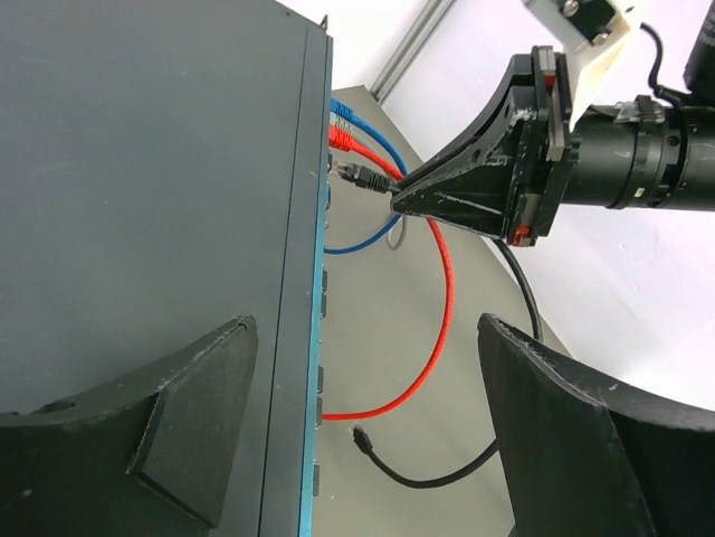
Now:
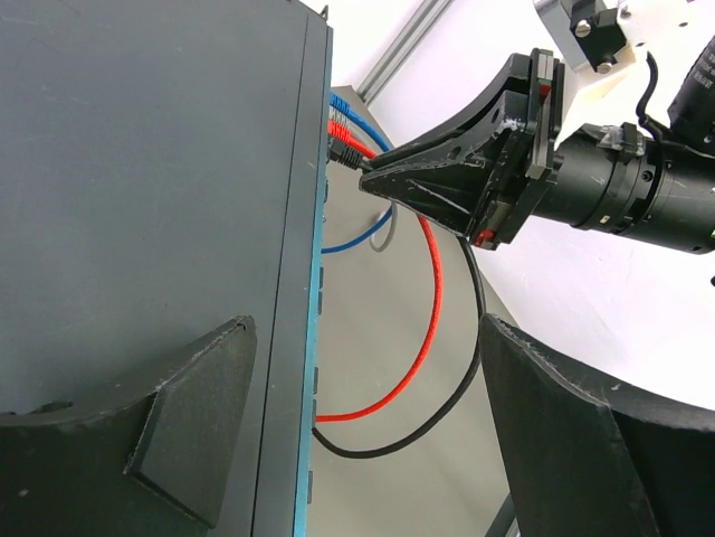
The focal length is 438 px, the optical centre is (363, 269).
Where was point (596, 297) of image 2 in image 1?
[617, 288]
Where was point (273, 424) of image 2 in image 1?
[277, 423]
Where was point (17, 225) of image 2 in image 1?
[38, 246]
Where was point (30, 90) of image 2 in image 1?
[47, 121]
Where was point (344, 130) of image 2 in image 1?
[348, 136]
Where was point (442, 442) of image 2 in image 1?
[463, 437]
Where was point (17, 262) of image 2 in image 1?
[39, 280]
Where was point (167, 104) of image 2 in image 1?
[172, 124]
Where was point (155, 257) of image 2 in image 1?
[164, 270]
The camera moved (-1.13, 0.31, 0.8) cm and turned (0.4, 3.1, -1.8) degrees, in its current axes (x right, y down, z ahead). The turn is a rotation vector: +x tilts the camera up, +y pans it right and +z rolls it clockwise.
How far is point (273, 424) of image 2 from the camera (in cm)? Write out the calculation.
Same point in image 1: (277, 423)
Lens distortion: small
Corrected for the turn = (277, 423) rotated by (-0.4, -3.1, 1.8) degrees = (247, 425)
Parallax in x = 247 - 273 = -26 px
Pixels from centre = 247 - 363 = -116 px
Depth = (focal length * move right - pixels from centre * move ahead) / parallax = (438 * (-1.13) - (-116) * 0.8) / (-26) = (-494.94 - (-92.8)) / (-26) = -402.14 / (-26) = 15.5 cm
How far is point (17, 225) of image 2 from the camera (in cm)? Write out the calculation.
Same point in image 1: (38, 246)
Lens distortion: small
Corrected for the turn = (38, 246) rotated by (-0.4, -3.1, 1.8) degrees = (1, 237)
Parallax in x = 1 - 17 = -16 px
Pixels from centre = 1 - 363 = -362 px
Depth = (focal length * move right - pixels from centre * move ahead) / parallax = (438 * (-1.13) - (-362) * 0.8) / (-16) = (-494.94 - (-289.6)) / (-16) = -205.34 / (-16) = 12.8 cm
